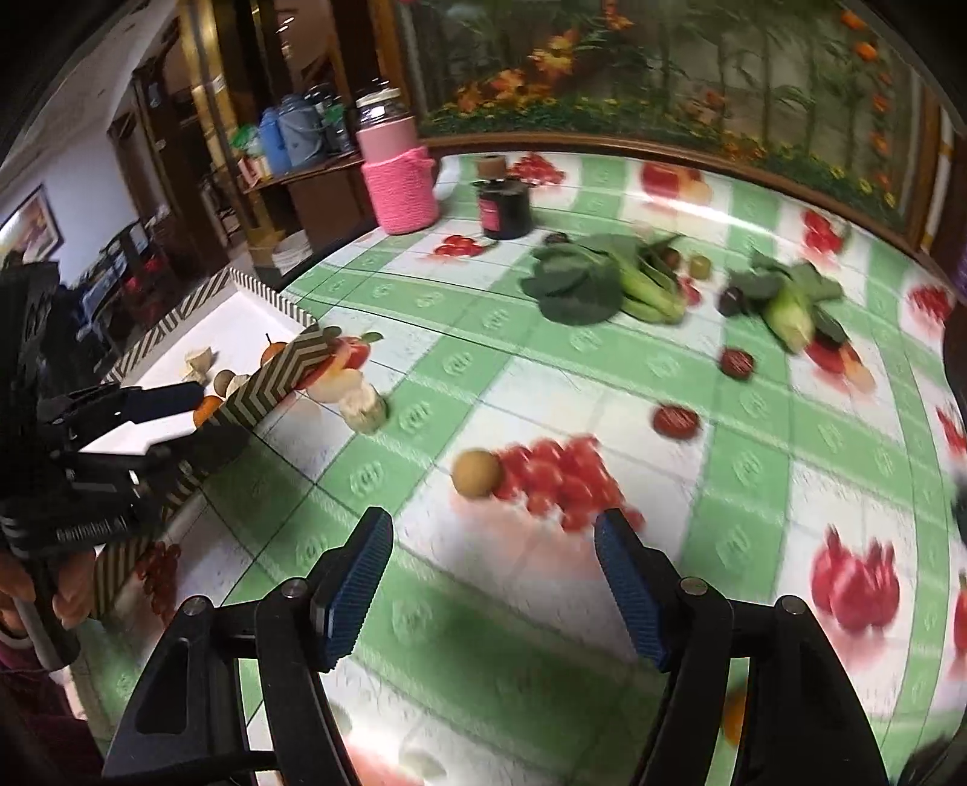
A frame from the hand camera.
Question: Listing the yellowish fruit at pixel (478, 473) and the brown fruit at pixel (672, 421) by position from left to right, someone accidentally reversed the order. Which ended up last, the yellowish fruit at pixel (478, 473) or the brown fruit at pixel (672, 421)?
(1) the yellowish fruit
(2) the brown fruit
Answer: 1

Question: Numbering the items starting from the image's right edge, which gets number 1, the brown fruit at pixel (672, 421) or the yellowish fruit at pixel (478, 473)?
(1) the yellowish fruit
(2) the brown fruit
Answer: 2

